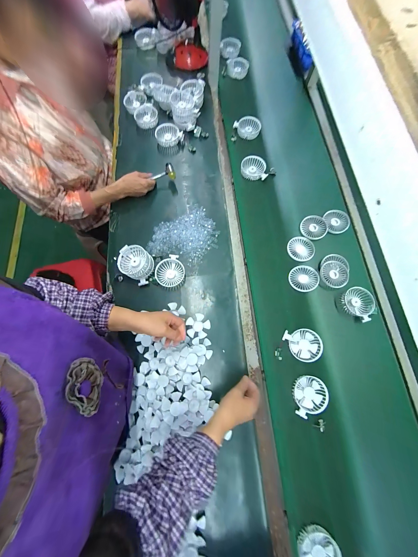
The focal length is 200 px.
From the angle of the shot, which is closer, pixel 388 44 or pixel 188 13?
pixel 388 44

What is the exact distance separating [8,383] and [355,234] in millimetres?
926

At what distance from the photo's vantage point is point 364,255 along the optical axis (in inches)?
27.53

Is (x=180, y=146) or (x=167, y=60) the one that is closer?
(x=180, y=146)

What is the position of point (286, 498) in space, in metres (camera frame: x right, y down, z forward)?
(0.197, 0.561, 0.508)

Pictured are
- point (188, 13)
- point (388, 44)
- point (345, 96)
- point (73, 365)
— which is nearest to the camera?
point (388, 44)

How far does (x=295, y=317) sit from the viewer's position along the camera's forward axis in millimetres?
605

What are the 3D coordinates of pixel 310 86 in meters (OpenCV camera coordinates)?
(0.498, -0.943, 0.984)

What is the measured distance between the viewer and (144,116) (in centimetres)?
81.2

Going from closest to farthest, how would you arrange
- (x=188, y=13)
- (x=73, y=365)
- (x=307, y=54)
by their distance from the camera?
(x=73, y=365), (x=188, y=13), (x=307, y=54)

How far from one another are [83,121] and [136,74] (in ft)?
2.223

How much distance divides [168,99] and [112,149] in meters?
0.296

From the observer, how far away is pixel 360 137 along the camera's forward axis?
18.2 cm

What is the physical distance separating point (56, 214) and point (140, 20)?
1206 mm

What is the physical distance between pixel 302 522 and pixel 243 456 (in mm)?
194

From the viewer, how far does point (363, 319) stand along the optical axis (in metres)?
0.617

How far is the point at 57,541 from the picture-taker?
193 mm

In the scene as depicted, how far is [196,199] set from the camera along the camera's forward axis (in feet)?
2.431

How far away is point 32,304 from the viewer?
0.790 feet

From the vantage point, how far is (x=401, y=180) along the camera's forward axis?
0.153 m

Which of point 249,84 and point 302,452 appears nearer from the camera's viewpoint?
point 302,452

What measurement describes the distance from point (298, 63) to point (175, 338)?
4.999 feet

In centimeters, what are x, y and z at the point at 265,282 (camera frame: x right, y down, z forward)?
(18.8, 1.5, 66.5)
